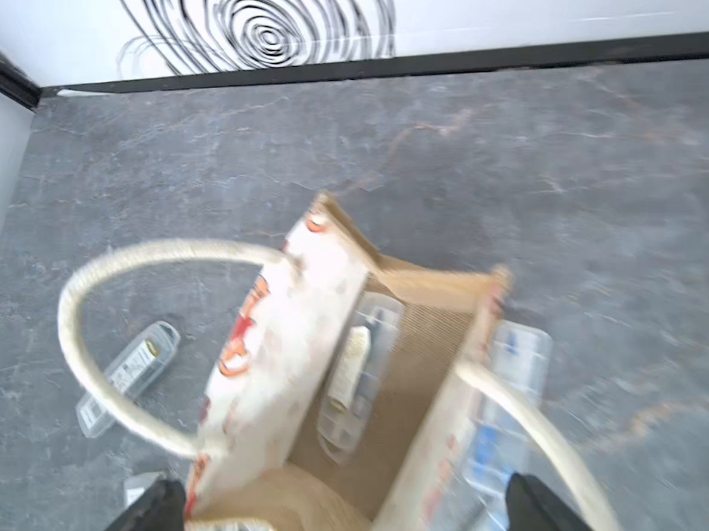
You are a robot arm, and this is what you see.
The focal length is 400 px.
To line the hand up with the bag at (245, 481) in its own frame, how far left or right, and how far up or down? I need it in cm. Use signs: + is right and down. (-7.5, 16.9)
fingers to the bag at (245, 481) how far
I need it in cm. 22.8
